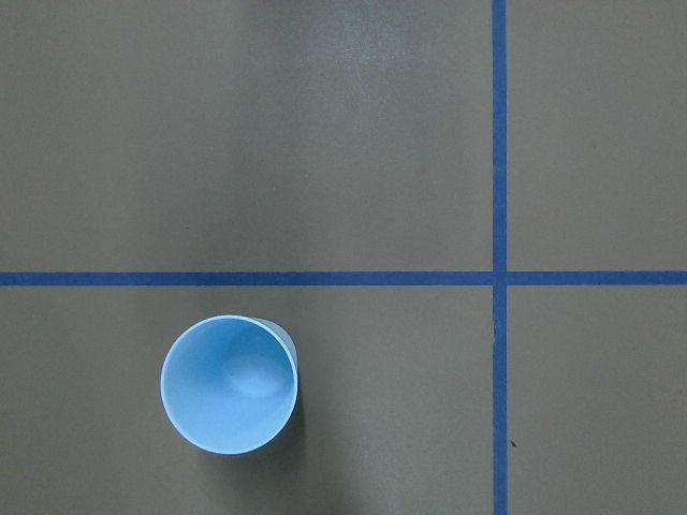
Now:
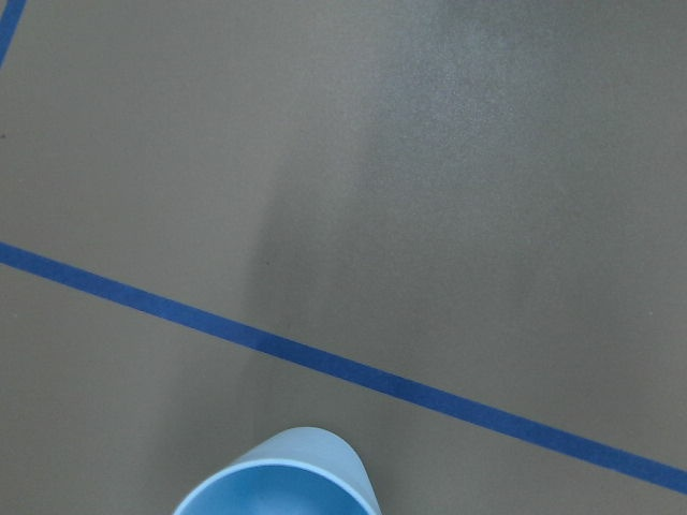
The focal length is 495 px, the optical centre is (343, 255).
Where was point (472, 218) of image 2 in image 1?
[307, 157]
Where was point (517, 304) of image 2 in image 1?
[352, 202]
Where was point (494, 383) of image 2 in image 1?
[352, 256]
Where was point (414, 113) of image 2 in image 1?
[249, 100]
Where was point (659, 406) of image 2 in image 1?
[456, 236]
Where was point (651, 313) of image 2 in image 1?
[435, 181]
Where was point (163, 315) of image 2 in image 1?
[130, 283]
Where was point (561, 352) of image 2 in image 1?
[388, 223]
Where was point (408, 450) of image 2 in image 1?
[312, 315]
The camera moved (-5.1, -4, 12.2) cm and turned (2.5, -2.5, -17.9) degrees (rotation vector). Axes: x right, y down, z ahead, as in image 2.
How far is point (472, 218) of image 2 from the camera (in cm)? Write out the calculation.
Same point in image 1: (307, 157)
Lens distortion: small
Without the rotation = (307, 157) rotated by (-2.5, 2.5, 17.9) degrees = (357, 176)
Disparity in x = 357 - 472 = -115 px
Pixels from centre = 357 - 343 = 14 px
Depth = (focal length × move right - pixels from centre × move ahead) / disparity = (495 × (-5.1) - 14 × 12.2) / (-115) = (-2524.5 - 170.8) / (-115) = -2695.3 / (-115) = 23.4 cm
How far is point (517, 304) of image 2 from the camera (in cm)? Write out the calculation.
Same point in image 1: (352, 202)
Lens distortion: small
Without the rotation = (352, 202) rotated by (-2.5, 2.5, 17.9) degrees = (386, 232)
Disparity in x = 386 - 517 = -131 px
Pixels from centre = 386 - 343 = 43 px
Depth = (focal length × move right - pixels from centre × move ahead) / disparity = (495 × (-5.1) - 43 × 12.2) / (-131) = (-2524.5 - 524.6) / (-131) = -3049.1 / (-131) = 23.3 cm
